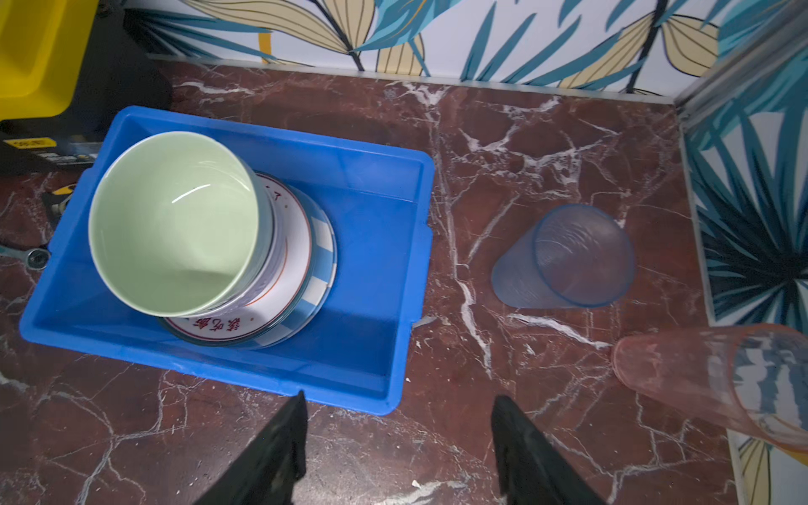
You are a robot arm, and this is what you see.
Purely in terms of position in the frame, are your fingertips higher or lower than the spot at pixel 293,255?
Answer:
Lower
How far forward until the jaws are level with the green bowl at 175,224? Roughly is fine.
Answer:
9 inches
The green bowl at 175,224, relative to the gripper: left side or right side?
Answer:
Left
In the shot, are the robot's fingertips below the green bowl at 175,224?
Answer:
Yes
